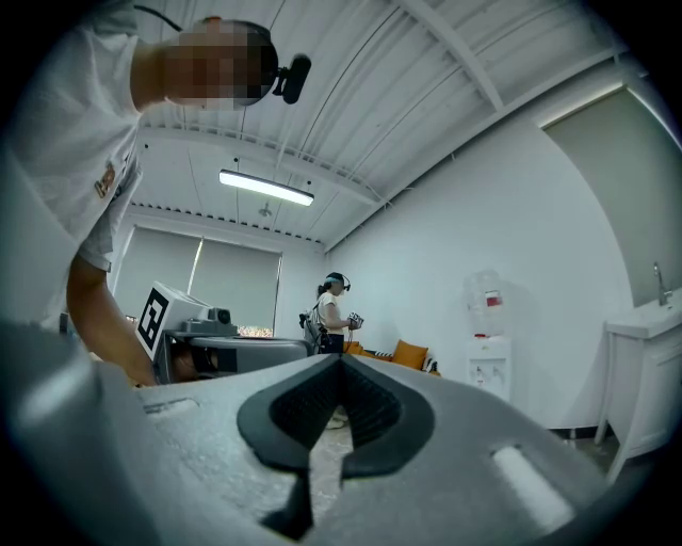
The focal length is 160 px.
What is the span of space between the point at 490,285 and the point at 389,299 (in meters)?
1.262

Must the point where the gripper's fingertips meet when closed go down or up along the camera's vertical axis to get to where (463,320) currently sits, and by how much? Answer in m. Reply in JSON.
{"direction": "down", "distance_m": 0.368}

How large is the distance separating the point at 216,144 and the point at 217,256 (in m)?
2.251

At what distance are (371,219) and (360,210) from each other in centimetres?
25.5

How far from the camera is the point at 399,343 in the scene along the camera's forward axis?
169.4 cm

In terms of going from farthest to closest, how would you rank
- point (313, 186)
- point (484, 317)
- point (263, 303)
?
point (263, 303) → point (313, 186) → point (484, 317)

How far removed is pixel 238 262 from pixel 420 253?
3306 millimetres

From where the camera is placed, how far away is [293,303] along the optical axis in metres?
3.286

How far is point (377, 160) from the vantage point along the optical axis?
1783 mm

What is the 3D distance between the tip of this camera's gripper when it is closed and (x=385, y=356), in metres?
1.985

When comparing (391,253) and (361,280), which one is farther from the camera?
(361,280)

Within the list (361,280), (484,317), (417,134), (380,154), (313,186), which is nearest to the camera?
(484,317)

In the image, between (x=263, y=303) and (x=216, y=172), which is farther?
(x=263, y=303)

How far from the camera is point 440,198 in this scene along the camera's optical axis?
1.557 meters

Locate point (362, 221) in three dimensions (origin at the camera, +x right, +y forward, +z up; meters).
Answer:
(0.356, 2.717, 0.905)

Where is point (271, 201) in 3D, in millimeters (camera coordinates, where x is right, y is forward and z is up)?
(-1207, 2456, 1220)

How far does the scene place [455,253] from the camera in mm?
1365

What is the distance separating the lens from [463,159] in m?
1.298

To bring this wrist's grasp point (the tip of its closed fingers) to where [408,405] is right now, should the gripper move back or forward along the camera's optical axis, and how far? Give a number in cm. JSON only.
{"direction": "back", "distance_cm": 5.8}

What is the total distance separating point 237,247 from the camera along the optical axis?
302.8 centimetres

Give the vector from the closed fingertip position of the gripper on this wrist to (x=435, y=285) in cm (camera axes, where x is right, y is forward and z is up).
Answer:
(95.7, 140.2, -7.3)

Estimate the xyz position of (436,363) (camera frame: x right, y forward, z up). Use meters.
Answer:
(0.916, 1.315, -0.879)

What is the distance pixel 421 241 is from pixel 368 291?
109.0 centimetres

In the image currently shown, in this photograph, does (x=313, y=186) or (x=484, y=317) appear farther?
(x=313, y=186)

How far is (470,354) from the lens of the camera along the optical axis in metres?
0.847

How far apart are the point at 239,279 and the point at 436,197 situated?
3.599 m

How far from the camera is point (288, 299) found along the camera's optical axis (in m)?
3.269
